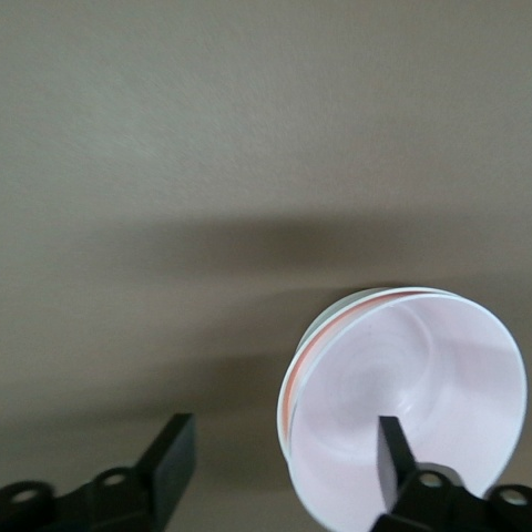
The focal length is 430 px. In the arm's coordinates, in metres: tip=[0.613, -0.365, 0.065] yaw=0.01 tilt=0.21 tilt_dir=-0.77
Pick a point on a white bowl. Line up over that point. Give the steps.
White bowl: at (330, 318)
Going straight down, the gripper lands at: (273, 354)
Offset right in the picture ≈ 0.026 m
Offset up in the picture ≈ 0.030 m
Picture right, in the arm's axes = (cos(yaw), sin(yaw)) = (cos(0.01), sin(0.01)) = (1.000, 0.010)
Picture up, in the arm's axes = (-sin(yaw), cos(yaw)) = (-0.010, 1.000)
Move = offset right × picture right + offset up × picture up = 0.026 × (1.000, 0.010) + 0.030 × (-0.010, 1.000) = (0.026, 0.030) m
Target = tip + move = (0.613, -0.365) + (0.026, 0.030) = (0.639, -0.335) m
Distance to move = √(0.026² + 0.030²) = 0.040 m
Lined up before the move (within 0.02 m)? 0.040 ≥ 0.02, so no
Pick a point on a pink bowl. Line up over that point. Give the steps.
Pink bowl: at (420, 388)
Going straight down, the gripper lands at: (273, 354)
Offset right in the picture ≈ 0.082 m
Offset up in the picture ≈ -0.024 m
Picture right, in the arm's axes = (cos(yaw), sin(yaw)) = (cos(0.01), sin(0.01)) = (1.000, 0.010)
Picture up, in the arm's axes = (-sin(yaw), cos(yaw)) = (-0.010, 1.000)
Move = offset right × picture right + offset up × picture up = 0.082 × (1.000, 0.010) + (-0.024) × (-0.010, 1.000) = (0.082, -0.023) m
Target = tip + move = (0.613, -0.365) + (0.082, -0.023) = (0.695, -0.388) m
Distance to move = √(0.082² + (-0.023)²) = 0.085 m
Lined up before the move (within 0.02 m)? 0.085 ≥ 0.02, so no
